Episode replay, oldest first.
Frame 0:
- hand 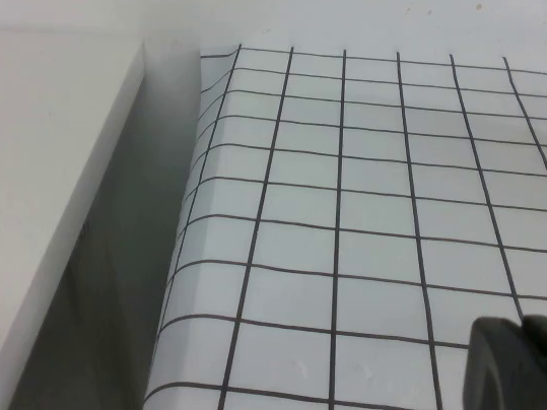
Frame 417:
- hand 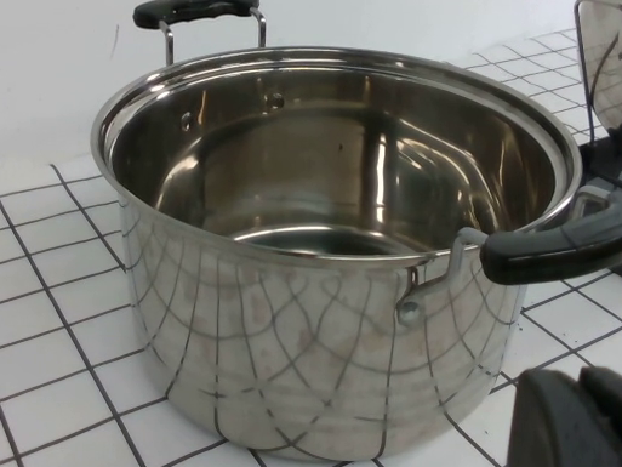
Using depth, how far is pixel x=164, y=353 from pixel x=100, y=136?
0.109 metres
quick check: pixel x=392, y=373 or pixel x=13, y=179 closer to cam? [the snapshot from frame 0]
Pixel x=392, y=373
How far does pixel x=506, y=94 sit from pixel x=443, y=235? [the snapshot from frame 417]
0.095 metres
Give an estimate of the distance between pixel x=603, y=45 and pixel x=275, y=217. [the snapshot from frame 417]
0.257 metres
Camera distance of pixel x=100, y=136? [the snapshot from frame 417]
0.341 metres
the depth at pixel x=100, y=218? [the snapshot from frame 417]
0.530 metres
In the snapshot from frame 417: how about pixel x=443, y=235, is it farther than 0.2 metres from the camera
Yes
